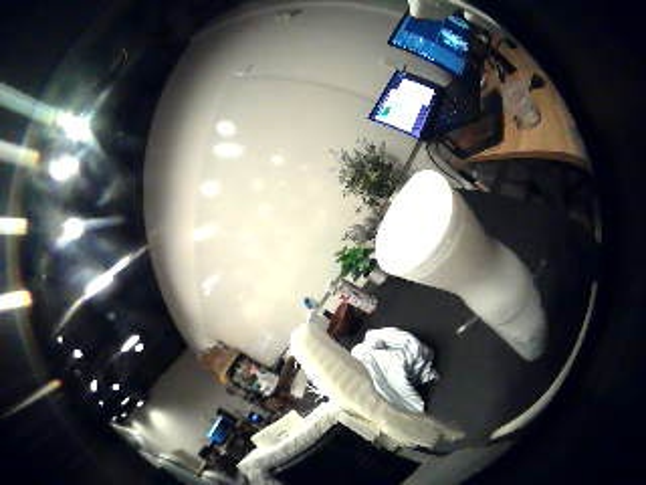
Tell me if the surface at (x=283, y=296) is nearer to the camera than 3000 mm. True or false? true
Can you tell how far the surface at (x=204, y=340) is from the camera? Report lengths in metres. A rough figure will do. 2.50 m
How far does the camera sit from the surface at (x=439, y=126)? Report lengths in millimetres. 343 mm
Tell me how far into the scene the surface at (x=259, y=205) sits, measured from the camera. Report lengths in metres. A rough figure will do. 0.93 m
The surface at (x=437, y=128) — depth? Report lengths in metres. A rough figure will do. 0.35 m
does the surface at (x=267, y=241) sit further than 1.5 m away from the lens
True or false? false
